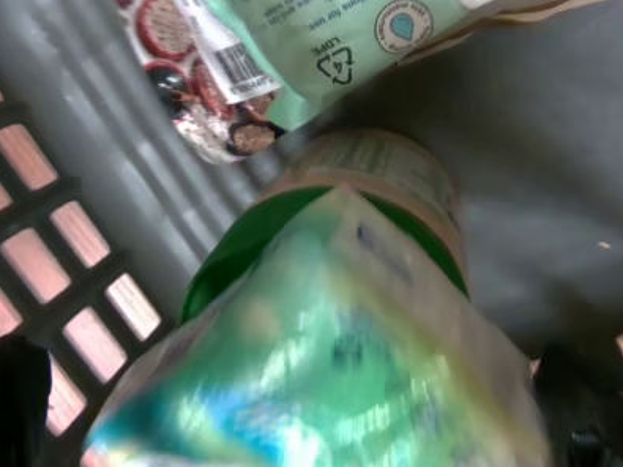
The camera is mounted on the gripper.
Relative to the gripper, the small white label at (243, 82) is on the left.
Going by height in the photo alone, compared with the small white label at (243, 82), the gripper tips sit lower.
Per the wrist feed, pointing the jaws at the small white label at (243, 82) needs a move up.
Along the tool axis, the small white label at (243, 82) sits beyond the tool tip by 82 millimeters.
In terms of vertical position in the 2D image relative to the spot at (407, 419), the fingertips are further up.
